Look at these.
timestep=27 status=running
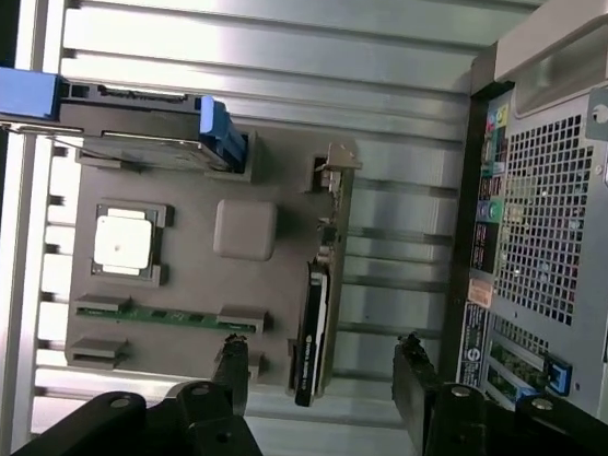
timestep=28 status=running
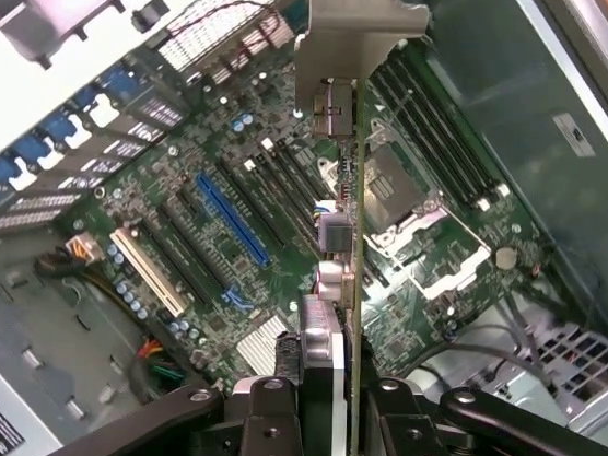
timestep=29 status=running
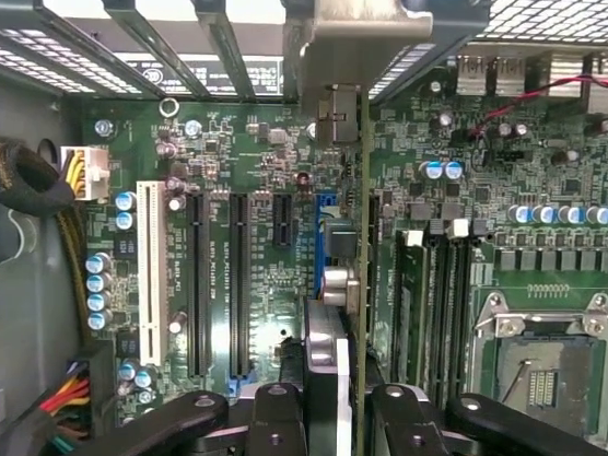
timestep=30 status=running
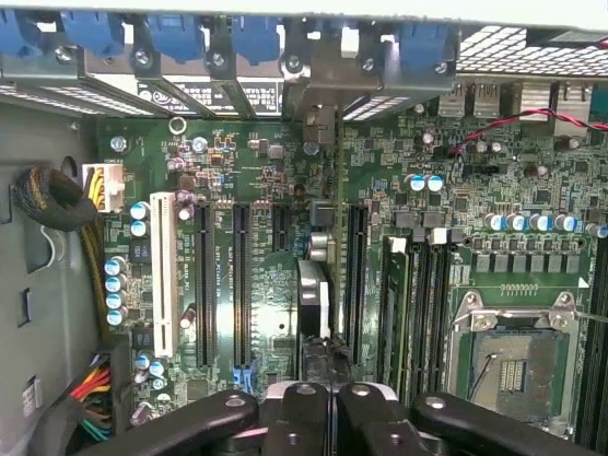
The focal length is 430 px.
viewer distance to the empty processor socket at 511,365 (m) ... 0.250
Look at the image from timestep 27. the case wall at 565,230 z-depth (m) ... 0.229
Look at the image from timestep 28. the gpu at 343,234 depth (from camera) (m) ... 0.134
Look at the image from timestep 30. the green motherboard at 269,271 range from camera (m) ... 0.235
